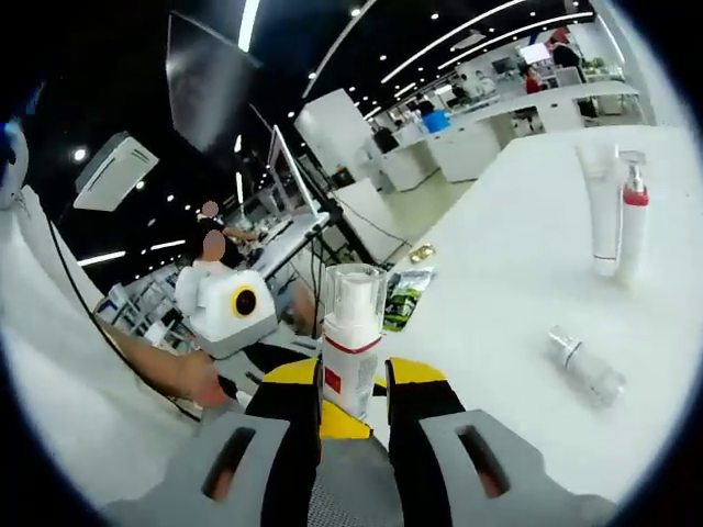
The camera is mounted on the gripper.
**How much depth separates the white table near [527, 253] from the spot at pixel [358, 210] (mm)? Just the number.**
1736

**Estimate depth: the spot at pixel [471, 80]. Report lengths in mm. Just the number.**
3755

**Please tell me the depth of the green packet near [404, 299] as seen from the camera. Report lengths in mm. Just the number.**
422

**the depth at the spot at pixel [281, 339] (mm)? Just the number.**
203

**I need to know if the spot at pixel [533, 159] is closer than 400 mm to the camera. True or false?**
false

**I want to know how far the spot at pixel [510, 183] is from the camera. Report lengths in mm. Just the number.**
520

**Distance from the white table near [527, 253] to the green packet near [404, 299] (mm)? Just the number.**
243

